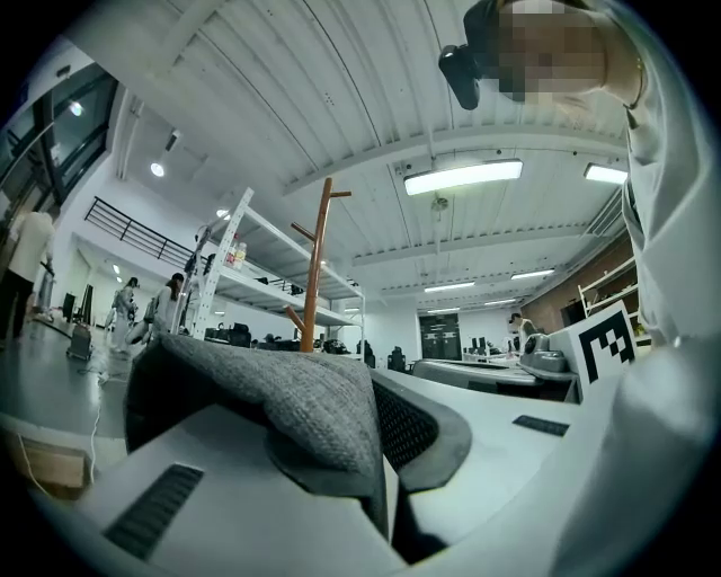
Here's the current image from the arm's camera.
What's the 3D distance the point at 493,271 to the point at 439,352, in metres? Answer in JSON.

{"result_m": 3.07}

The point at 439,352 is how far from the camera, in metres? Answer in JSON.

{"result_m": 5.19}

Find the real distance, not the image one, between the point at 383,292 and the point at 355,222. I need it in metres. Answer in JSON.

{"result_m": 2.72}

Which has the lower depth value, the point at 355,222 or the point at 383,292? Answer in JSON.

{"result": "point at 355,222"}

